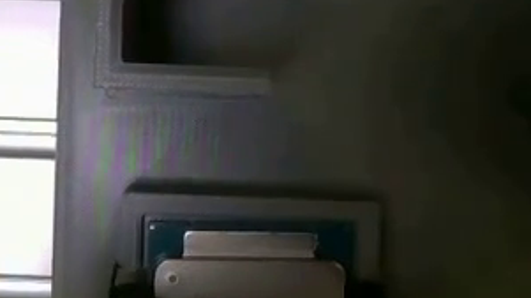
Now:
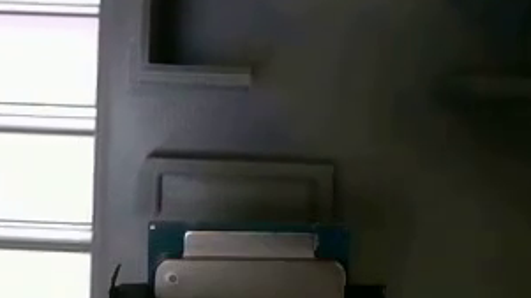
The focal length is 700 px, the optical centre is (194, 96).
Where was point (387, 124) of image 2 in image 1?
[451, 146]
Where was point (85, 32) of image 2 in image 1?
[43, 21]
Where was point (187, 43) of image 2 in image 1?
[180, 35]
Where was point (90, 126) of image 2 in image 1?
[50, 145]
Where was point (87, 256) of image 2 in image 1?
out of view
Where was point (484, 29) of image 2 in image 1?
out of view
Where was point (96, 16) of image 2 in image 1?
out of view
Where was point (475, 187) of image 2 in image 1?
out of view
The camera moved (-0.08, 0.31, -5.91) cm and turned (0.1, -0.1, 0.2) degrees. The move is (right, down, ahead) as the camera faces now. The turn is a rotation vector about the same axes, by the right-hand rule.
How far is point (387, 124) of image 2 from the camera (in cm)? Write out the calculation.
Match in image 1: (451, 146)
Lens distortion: small
Corrected for the turn = (451, 146) rotated by (-0.1, 0.1, -0.2) degrees = (453, 146)
Shift in x = 453 - 387 = 66 px
Pixels from centre = 453 - 194 = 259 px
Depth = (focal length * move right - pixels from centre * move ahead) / shift = (700 * (-0.08) - 259 * (-5.91)) / 66 = (-56 - (-1530.69)) / 66 = 1474.69 / 66 = 22.3 cm
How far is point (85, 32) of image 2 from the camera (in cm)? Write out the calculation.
Match in image 1: (43, 21)
Lens distortion: small
Corrected for the turn = (43, 21) rotated by (-0.1, 0.1, -0.2) degrees = (44, 23)
Shift in x = 44 - 85 = -41 px
Pixels from centre = 44 - 194 = -150 px
Depth = (focal length * move right - pixels from centre * move ahead) / shift = (700 * (-0.08) - (-150) * (-5.91)) / (-41) = (-56 - 886.5) / (-41) = -942.5 / (-41) = 23.0 cm
